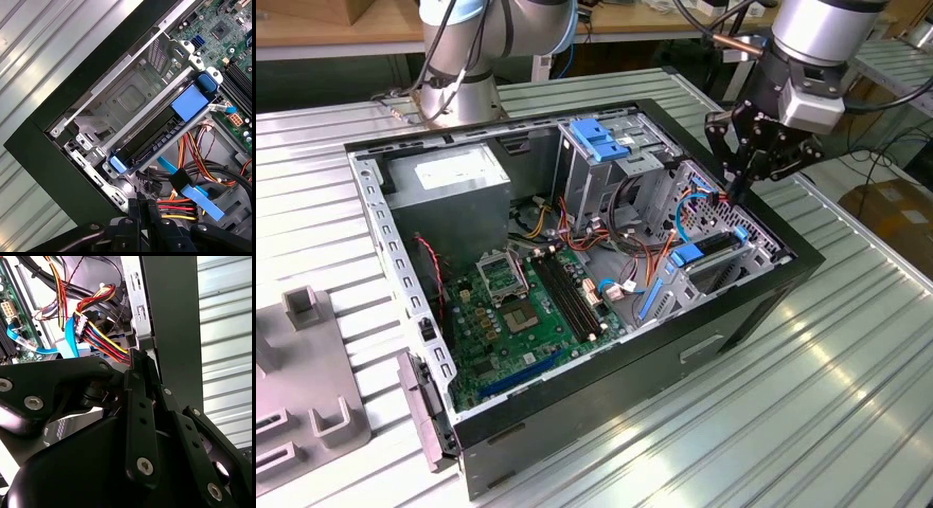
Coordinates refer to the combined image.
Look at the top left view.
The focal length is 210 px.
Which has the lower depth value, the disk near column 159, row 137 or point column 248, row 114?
The disk near column 159, row 137 sits closer.
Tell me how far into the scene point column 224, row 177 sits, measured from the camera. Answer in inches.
12.1in.
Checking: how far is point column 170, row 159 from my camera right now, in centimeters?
About 33.8cm.
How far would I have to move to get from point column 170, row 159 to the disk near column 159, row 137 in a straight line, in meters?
0.161m or so.
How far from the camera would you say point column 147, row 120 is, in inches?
Around 7.5in.
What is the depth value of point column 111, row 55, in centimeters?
Approximately 16.7cm.
